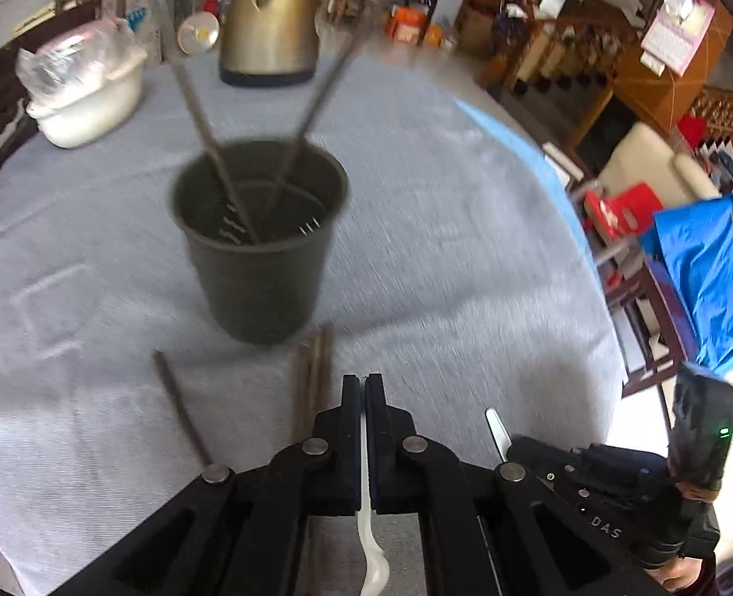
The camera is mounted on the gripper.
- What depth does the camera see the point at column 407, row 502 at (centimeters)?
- 6.6 centimeters
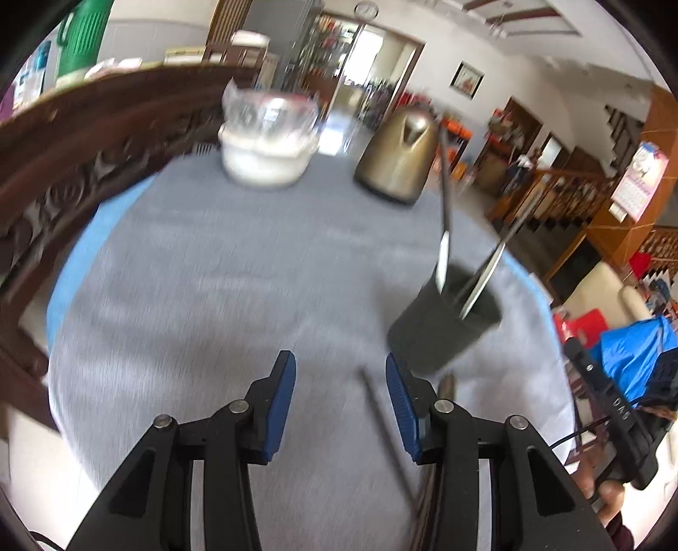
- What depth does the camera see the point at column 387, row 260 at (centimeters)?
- 36.3 centimeters
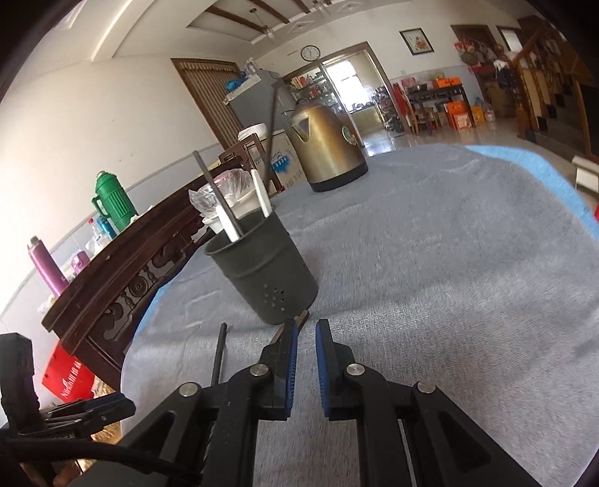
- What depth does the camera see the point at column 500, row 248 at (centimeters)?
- 14.0 centimeters
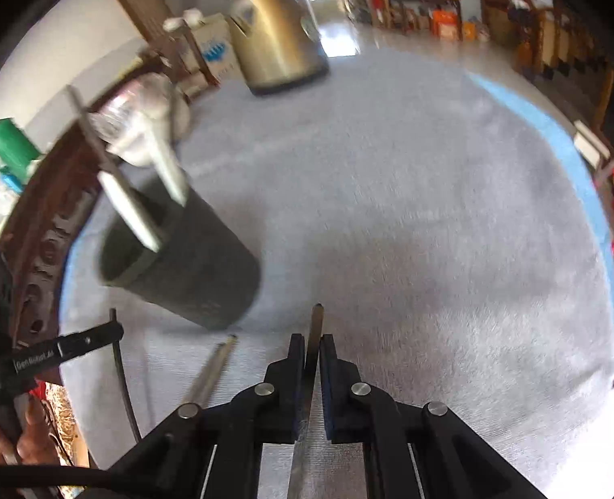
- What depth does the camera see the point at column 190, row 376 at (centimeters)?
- 15.6 centimeters
